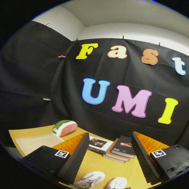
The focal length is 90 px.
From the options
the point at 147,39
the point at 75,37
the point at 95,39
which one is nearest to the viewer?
the point at 147,39

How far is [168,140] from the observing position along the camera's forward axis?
1.755 ft

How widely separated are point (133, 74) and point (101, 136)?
0.858 m

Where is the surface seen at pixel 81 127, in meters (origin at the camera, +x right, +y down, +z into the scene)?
(-0.169, 0.453, 0.985)

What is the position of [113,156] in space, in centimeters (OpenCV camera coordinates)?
(9.6, 45.2, 40.4)

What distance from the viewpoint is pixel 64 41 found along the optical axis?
1.142 meters

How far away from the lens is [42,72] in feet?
3.342

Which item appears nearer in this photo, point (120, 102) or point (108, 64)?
point (120, 102)

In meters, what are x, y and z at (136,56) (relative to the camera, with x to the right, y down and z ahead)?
(0.444, -0.496, 0.795)

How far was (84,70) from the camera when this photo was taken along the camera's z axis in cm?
106.9

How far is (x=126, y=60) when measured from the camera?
84.1cm

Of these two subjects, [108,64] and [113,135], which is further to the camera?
[108,64]

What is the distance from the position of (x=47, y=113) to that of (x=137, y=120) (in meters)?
1.229

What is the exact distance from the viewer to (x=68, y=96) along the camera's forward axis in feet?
3.598

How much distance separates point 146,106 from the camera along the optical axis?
0.713m

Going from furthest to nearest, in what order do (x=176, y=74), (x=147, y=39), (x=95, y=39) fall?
1. (x=95, y=39)
2. (x=147, y=39)
3. (x=176, y=74)

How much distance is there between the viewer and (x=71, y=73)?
45.21 inches

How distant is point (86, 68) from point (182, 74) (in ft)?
3.789

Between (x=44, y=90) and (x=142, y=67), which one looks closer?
(x=142, y=67)

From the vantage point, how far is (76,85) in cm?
109.8

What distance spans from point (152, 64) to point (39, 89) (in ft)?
4.749

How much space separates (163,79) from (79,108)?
1006mm

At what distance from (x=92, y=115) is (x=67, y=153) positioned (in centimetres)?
90.6
